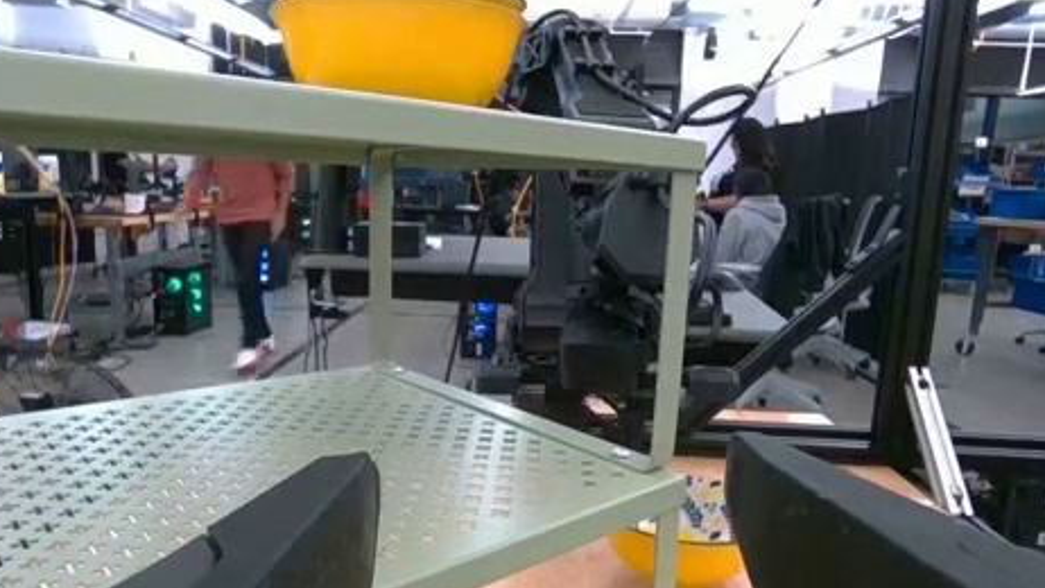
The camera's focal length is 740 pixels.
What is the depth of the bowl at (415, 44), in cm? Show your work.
Physical size ≈ 10.8 cm
Edge pixels: (279, 26), (512, 56)
Size in the image = √((512 - 279)² + (56 - 26)²) = 235 px
Distance = focal length · physical size / size in the image = 740 · 10.8 / 235 = 34.0 cm
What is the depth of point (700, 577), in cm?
46.8
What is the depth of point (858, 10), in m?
3.803
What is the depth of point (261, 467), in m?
0.291
